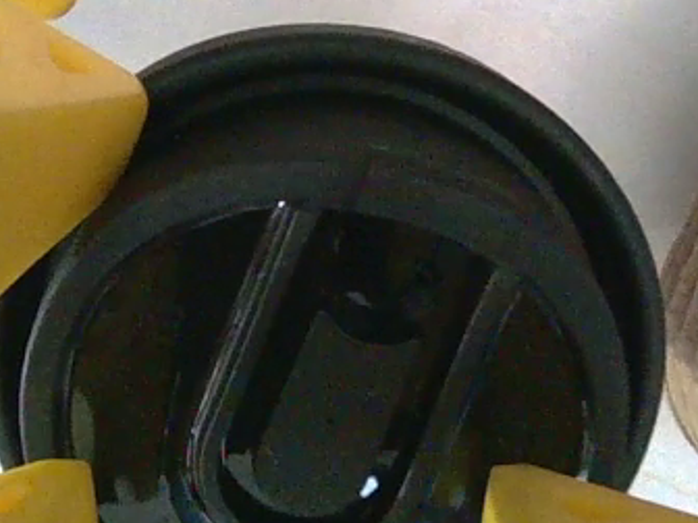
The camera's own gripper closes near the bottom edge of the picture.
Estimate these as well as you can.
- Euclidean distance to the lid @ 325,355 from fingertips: 2 cm
